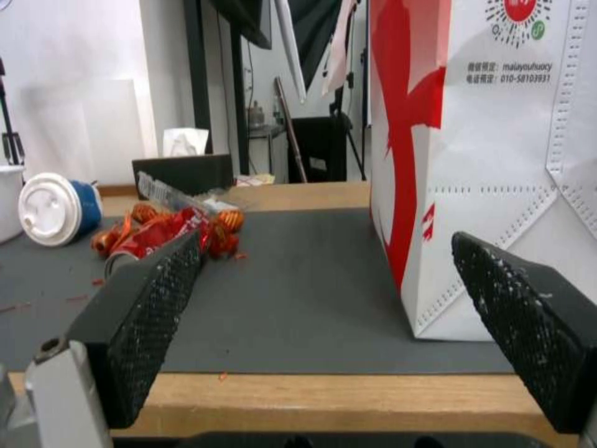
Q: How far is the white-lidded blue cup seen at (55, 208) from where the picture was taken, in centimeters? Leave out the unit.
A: 48.8
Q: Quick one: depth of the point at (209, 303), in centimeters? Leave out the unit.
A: 32.7
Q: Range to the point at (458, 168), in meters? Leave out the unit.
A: 0.213
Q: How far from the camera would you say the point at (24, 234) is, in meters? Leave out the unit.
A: 0.569
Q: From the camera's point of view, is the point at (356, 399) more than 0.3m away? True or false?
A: false
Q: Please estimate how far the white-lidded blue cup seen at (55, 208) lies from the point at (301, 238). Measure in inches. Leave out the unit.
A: 16.1
